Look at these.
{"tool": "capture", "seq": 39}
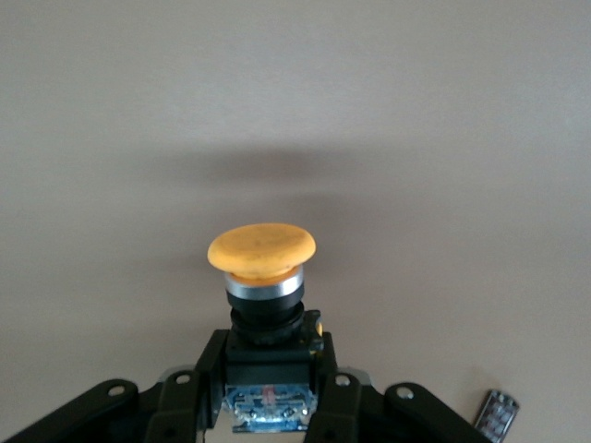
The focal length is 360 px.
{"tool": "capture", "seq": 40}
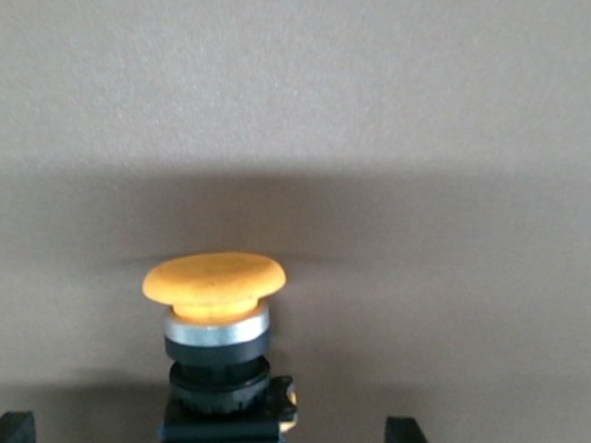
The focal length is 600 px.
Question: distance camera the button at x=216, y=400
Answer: 15.6 cm

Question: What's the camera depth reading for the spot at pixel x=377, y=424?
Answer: 18.9 cm

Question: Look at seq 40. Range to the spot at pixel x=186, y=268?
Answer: 16.4 cm

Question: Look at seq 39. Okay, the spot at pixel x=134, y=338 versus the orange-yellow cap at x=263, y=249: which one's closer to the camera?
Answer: the orange-yellow cap at x=263, y=249

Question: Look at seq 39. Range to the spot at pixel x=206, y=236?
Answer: 33.5 cm

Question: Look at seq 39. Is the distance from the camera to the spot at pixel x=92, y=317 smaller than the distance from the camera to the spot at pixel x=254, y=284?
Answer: nope

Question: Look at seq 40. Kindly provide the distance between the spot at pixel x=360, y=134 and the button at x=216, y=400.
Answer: 8.6 cm

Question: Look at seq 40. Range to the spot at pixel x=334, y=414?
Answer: 18.8 cm

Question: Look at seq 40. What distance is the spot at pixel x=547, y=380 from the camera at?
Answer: 19.1 cm

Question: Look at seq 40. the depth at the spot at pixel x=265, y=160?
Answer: 17.6 cm

